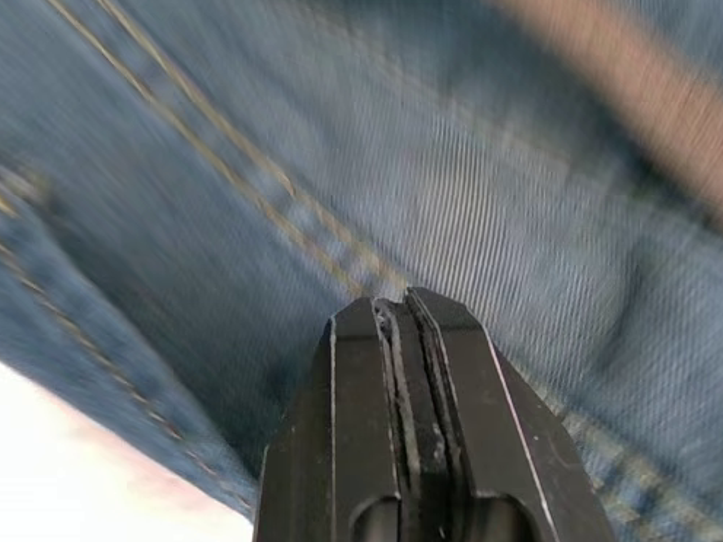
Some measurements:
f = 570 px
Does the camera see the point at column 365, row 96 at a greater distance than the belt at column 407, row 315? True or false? True
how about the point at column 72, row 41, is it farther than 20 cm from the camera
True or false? False
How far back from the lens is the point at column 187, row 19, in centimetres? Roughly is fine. 11 cm
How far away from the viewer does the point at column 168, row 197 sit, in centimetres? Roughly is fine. 10 cm
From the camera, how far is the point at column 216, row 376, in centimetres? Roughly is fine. 10 cm
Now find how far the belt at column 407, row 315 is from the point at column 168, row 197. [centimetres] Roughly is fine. 5 cm
